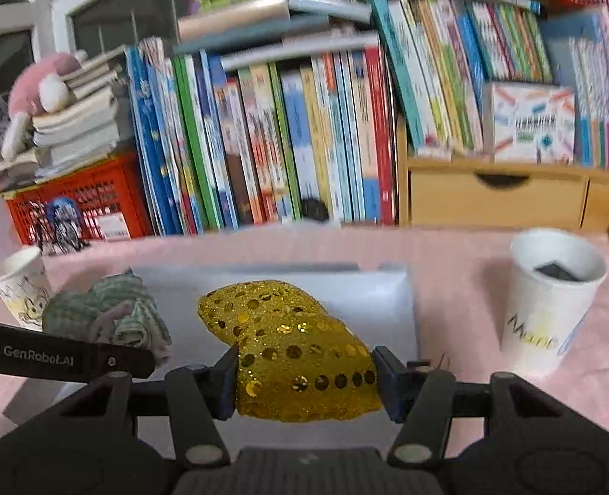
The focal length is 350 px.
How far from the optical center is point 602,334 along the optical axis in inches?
8.75

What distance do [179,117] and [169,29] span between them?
40.7cm

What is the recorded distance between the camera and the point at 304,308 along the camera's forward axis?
5.92 inches

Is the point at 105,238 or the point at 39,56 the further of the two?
the point at 39,56

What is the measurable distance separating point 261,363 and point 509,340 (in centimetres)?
19.7

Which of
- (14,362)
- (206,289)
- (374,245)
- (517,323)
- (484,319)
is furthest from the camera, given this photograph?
(374,245)

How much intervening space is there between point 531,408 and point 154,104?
50.6cm

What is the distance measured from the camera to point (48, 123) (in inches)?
17.27

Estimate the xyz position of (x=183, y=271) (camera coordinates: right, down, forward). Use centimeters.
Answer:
(-12.6, 2.4, 35.8)

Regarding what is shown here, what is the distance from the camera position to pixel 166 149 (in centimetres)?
46.7

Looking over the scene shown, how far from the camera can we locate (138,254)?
47.2 centimetres

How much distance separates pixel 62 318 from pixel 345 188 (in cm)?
38.3

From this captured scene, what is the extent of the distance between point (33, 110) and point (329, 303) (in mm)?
576

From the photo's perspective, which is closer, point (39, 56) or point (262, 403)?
point (262, 403)

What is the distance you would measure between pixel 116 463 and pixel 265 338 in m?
0.086

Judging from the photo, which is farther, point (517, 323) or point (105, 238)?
point (105, 238)

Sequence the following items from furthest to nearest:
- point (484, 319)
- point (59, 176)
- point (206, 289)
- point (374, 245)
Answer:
point (59, 176) > point (374, 245) > point (206, 289) > point (484, 319)

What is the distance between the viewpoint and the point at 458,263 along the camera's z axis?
0.355 m

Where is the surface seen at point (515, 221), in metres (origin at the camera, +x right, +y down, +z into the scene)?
(0.262, -0.035, 0.392)

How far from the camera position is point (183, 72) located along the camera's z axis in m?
0.431

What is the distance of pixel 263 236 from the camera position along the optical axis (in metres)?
0.486

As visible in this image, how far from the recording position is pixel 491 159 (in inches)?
15.54

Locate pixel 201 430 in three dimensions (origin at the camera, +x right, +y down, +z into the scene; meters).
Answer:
(-0.021, 0.036, 0.063)
